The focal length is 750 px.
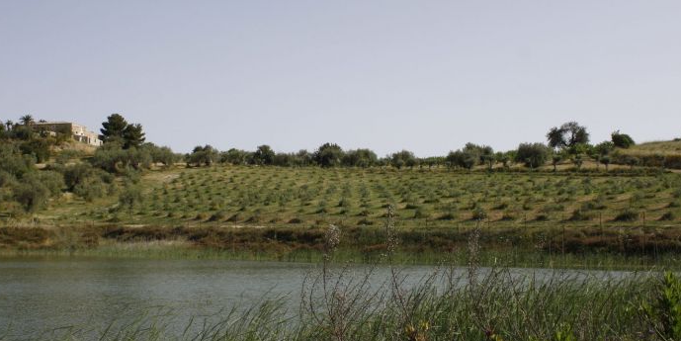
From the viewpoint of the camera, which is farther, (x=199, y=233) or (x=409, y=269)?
(x=199, y=233)

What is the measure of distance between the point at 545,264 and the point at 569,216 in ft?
62.5

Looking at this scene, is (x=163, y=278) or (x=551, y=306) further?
(x=163, y=278)

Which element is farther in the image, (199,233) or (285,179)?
(285,179)

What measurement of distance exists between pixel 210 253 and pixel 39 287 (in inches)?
568

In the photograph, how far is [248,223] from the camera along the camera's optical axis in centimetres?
4809

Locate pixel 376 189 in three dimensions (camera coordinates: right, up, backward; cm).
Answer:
(306, -162, -6507)

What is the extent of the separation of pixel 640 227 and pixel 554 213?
7.86 m

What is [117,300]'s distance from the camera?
20006 mm

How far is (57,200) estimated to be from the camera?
62646 mm

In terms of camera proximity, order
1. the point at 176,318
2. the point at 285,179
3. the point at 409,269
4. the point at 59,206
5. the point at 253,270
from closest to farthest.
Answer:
the point at 176,318
the point at 409,269
the point at 253,270
the point at 59,206
the point at 285,179

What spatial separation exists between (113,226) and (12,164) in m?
30.6

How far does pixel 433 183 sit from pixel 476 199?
47.3 ft

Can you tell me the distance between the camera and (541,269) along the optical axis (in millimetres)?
26734

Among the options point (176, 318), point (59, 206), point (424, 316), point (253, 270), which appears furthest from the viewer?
point (59, 206)

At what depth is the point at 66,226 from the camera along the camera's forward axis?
46181mm

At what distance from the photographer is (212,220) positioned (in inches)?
1955

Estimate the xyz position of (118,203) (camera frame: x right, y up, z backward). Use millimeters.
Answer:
(-18360, -2691, -61174)

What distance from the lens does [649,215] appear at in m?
42.1

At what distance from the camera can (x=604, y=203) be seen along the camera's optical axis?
48186mm

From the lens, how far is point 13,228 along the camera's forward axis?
45.6m

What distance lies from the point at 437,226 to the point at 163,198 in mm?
29171

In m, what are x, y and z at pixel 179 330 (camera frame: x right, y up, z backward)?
(-3.01, -2.99, -13.90)
